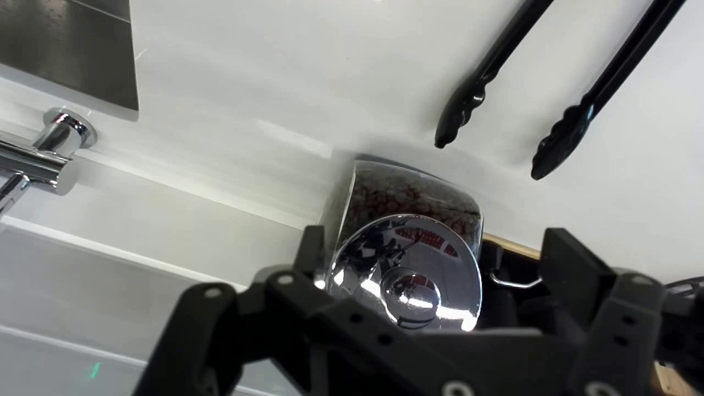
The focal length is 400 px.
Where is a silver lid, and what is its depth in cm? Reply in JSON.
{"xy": [404, 268], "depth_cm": 32.0}
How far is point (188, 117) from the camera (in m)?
0.429
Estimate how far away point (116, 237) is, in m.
0.466
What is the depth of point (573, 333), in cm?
48.5
